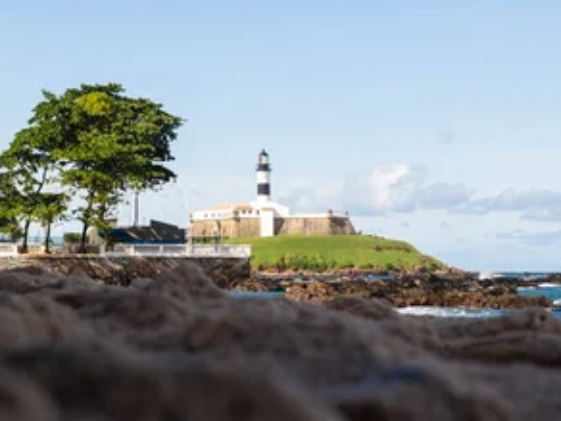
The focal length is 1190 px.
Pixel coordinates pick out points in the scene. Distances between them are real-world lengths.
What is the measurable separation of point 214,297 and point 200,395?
9.82 feet

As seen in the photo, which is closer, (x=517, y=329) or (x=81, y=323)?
(x=81, y=323)

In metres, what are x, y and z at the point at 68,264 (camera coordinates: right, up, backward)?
(-11.21, -2.84, -62.45)

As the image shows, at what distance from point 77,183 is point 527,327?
61.7 m

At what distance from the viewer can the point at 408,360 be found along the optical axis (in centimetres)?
403

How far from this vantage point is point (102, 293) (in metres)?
5.48

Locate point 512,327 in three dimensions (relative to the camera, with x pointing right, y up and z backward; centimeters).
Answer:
(106, -54, -559)

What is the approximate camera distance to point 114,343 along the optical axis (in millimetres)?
3895

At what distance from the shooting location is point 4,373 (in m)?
2.73

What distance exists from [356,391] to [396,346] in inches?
43.8

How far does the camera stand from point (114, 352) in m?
3.24

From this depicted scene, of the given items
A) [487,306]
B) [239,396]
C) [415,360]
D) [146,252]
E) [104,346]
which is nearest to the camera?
[239,396]

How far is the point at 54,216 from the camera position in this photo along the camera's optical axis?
6610 centimetres

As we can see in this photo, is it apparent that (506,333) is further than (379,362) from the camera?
Yes

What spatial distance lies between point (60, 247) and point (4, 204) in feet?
16.7

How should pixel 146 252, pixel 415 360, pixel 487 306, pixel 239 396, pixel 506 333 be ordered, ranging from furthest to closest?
1. pixel 146 252
2. pixel 487 306
3. pixel 506 333
4. pixel 415 360
5. pixel 239 396

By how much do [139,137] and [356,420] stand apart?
219 ft

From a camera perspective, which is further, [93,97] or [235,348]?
[93,97]

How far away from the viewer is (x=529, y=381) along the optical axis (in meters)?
4.01

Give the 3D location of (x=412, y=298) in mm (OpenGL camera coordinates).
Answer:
(5524, -3729, -50891)

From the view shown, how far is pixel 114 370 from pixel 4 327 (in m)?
0.87

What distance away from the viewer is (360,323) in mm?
4970

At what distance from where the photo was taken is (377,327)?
5066 mm
